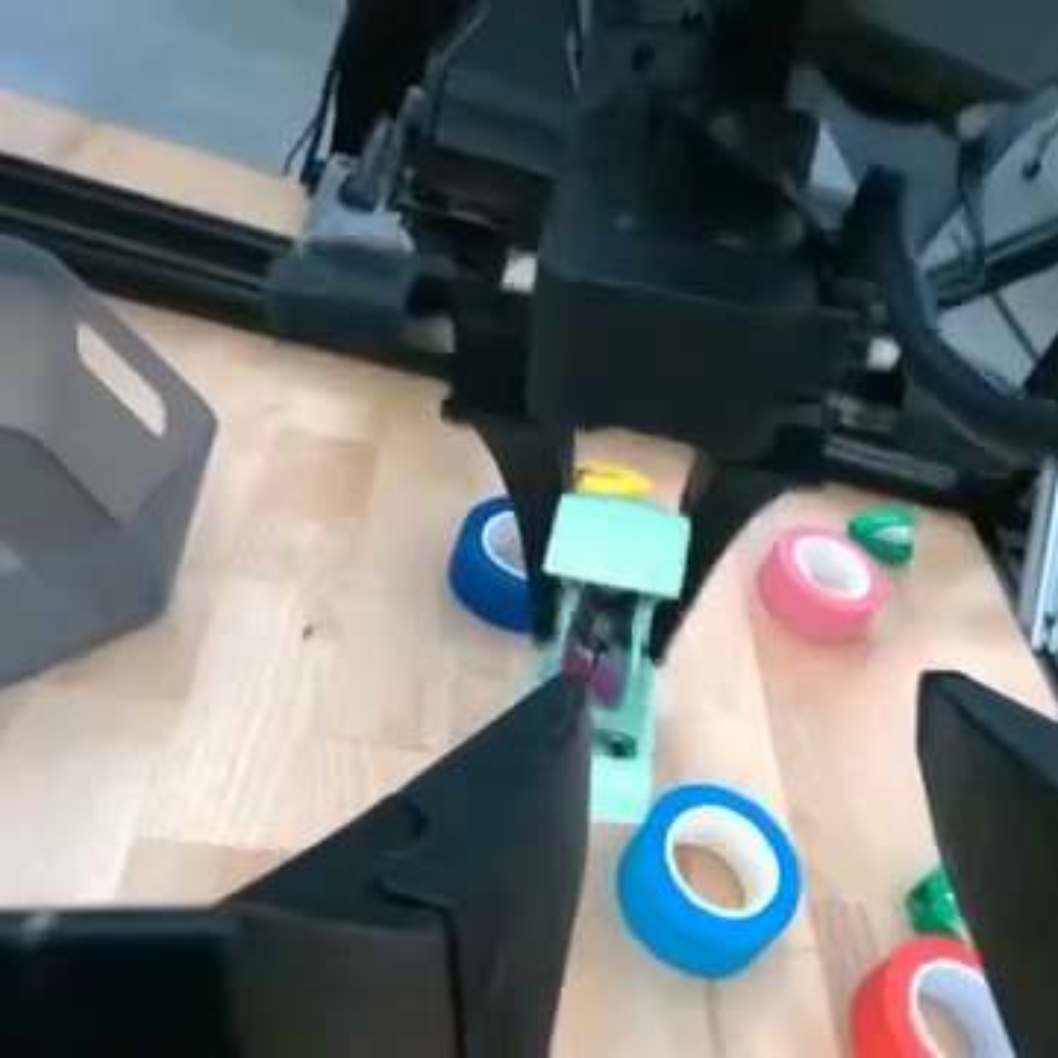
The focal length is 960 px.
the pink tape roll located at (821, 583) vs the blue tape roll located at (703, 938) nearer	blue tape roll
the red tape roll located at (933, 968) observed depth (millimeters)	335
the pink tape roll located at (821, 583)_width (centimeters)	6.3
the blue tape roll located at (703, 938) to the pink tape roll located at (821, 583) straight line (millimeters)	217
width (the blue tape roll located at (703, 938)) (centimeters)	6.0
